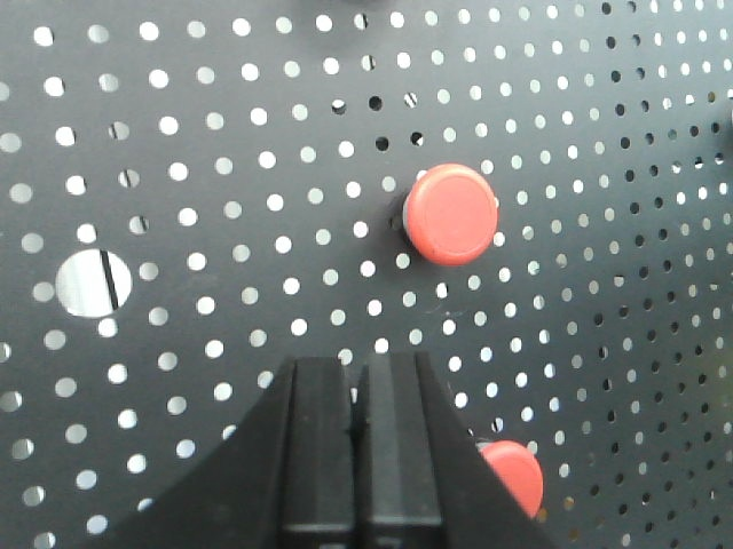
For a two-finger grasp, how wide is the red button seen at (449, 214)? 3.9 centimeters
